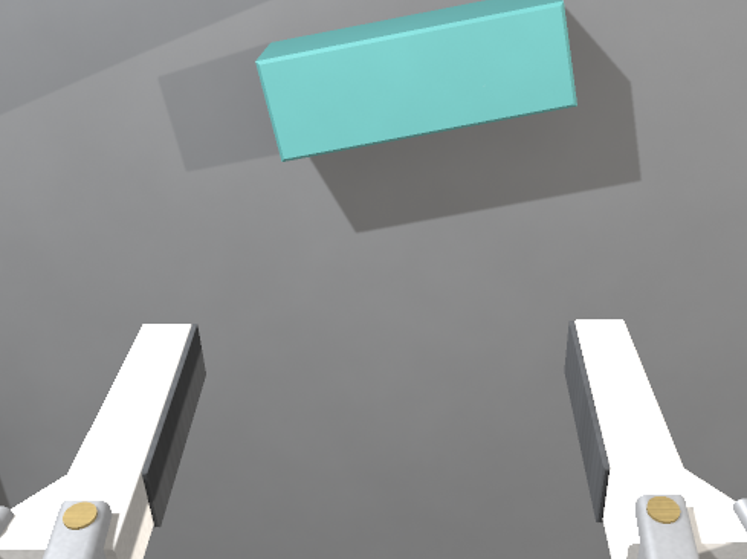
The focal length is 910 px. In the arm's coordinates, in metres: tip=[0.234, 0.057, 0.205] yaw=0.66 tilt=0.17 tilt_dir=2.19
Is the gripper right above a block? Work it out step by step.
Block: pixel (419, 74)
Spot straight below the gripper: (399, 93)
Gap right in the picture ≈ 0.008 m
Gap up in the picture ≈ 0.008 m
Picture right, in the arm's axes = (cos(yaw), sin(yaw)) = (cos(0.66), sin(0.66)) = (0.790, 0.613)
Picture up, in the arm's axes = (-sin(yaw), cos(yaw)) = (-0.613, 0.790)
Move = gap right * picture right + gap up * picture up = 0.008 * (0.790, 0.613) + 0.008 * (-0.613, 0.790) = (0.001, 0.011) m
Goal = tip + move = (0.234, 0.057) + (0.001, 0.011) = (0.235, 0.068) m
Distance to move = sqrt(0.001^2 + 0.011^2) = 0.011 m
Lined up (within 0.02 m)? 0.011 < 0.02, so yes
